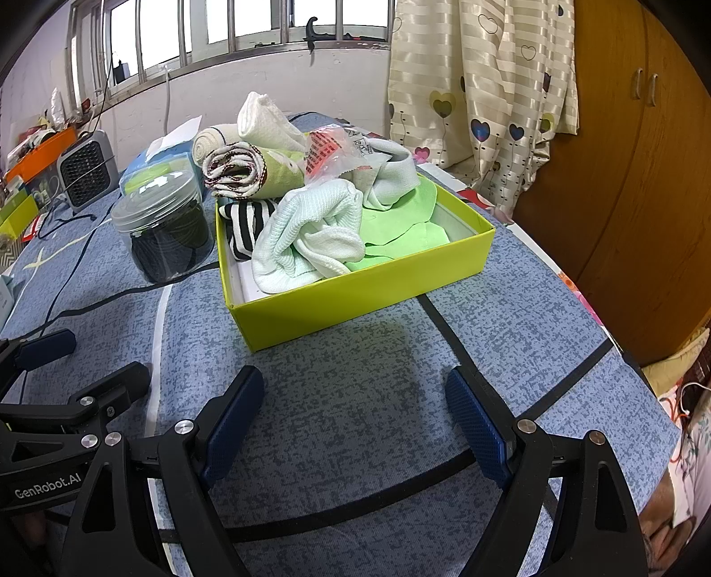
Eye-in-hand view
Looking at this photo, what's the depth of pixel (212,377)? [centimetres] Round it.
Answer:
Roughly 11 centimetres.
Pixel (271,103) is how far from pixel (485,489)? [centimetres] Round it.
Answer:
Straight line: 30 centimetres.
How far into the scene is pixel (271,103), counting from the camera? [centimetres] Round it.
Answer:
Close to 20 centimetres.
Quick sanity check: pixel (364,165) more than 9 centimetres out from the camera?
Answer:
Yes
